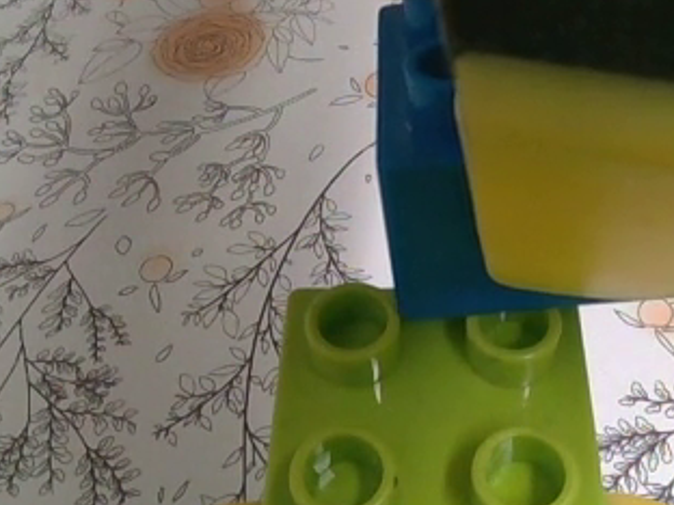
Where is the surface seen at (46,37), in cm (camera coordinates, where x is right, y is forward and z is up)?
(-10.3, 30.7, 7.7)

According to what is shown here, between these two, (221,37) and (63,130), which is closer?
(63,130)

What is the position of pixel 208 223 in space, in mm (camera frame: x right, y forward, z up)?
(-36, 243, 8)

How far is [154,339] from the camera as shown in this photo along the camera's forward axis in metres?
0.220

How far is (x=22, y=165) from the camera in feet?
0.875

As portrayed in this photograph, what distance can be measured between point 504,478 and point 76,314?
17.3 cm

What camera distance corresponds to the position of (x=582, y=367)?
8.4 cm

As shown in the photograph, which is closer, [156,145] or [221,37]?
[156,145]

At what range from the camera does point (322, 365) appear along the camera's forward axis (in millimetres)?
84

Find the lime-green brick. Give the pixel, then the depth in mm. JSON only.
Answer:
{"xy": [420, 473], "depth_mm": 78}

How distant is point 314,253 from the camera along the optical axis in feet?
0.762

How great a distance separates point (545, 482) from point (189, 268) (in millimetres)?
169

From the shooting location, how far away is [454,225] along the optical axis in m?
0.076

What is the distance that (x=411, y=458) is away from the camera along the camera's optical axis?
0.079m

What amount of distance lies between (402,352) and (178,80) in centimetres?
21.7

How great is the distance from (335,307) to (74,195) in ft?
0.609

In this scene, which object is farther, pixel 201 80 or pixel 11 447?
pixel 201 80

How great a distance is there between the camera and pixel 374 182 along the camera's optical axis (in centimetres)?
24.6
